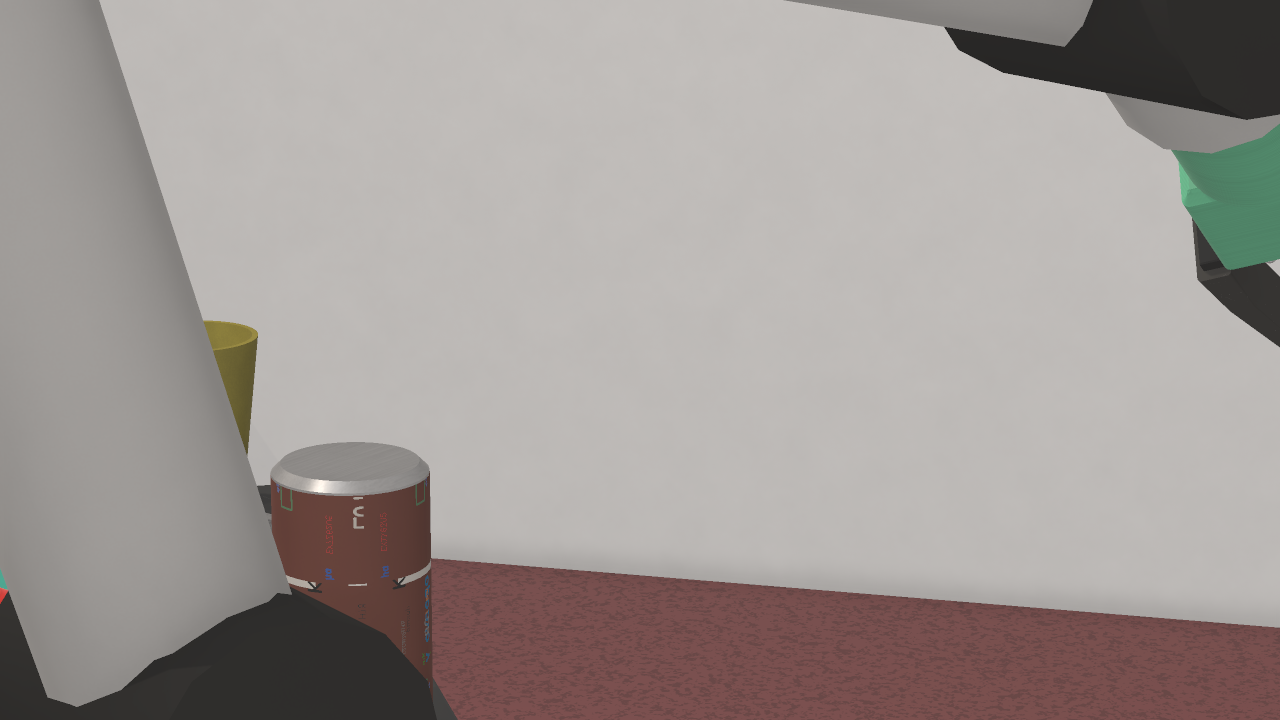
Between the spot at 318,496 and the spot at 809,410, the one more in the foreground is the spot at 318,496.
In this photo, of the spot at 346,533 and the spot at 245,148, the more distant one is the spot at 245,148.
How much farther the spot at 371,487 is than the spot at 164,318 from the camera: 0.45 m.
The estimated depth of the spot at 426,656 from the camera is 1.34 m.
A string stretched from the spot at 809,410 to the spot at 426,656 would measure 2.73 m.
